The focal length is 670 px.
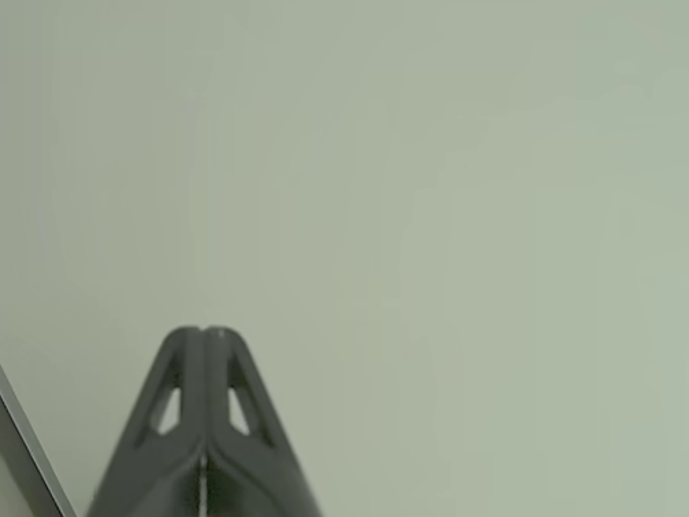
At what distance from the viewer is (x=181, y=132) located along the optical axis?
59.8 cm

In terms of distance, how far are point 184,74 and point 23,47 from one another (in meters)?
0.144

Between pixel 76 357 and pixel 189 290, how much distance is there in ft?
0.563

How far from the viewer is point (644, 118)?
590mm

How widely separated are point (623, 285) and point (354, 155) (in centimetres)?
27.3

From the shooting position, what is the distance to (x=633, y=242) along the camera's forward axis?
64.7cm

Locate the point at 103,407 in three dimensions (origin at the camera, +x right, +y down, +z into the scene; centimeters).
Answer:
(-28.6, 18.0, 76.2)

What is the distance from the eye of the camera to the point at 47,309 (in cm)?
68.7

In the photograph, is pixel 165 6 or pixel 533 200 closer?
pixel 165 6

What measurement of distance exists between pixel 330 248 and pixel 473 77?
0.195 metres

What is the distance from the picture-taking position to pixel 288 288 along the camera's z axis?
0.686m

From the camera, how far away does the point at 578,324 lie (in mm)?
695

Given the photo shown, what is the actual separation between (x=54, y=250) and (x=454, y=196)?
39.3cm

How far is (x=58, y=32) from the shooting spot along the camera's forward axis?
0.546 metres

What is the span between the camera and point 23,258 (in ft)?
2.146

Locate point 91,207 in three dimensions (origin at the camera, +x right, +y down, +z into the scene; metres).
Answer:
(-0.245, -0.053, 0.630)

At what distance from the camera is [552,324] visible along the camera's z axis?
2.283 ft

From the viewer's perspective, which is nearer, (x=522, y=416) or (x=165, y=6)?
(x=165, y=6)

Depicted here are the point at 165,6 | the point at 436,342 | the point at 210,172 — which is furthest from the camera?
the point at 436,342

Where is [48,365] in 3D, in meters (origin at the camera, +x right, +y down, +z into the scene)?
(-0.340, 0.123, 0.724)

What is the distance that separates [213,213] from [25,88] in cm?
20.8

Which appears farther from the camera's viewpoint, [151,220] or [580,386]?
[580,386]

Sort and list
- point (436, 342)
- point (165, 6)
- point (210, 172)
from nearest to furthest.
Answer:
point (165, 6)
point (210, 172)
point (436, 342)
